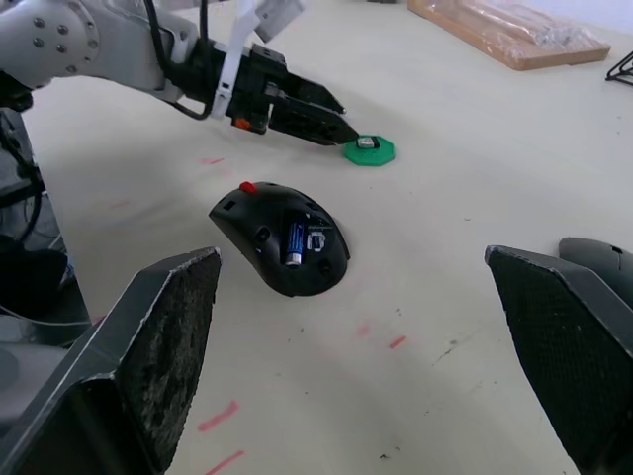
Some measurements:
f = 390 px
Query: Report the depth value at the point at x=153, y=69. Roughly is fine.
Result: 0.28 m
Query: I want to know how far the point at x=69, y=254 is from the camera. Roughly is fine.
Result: 0.27 m
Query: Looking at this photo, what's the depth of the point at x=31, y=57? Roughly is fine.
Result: 0.24 m
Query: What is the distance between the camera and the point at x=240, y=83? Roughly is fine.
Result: 0.29 m
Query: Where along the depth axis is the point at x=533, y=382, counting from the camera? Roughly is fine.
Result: 0.08 m
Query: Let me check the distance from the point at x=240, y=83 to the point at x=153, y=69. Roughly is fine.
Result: 0.06 m
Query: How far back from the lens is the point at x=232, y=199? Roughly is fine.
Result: 0.26 m
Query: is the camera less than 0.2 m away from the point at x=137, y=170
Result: No
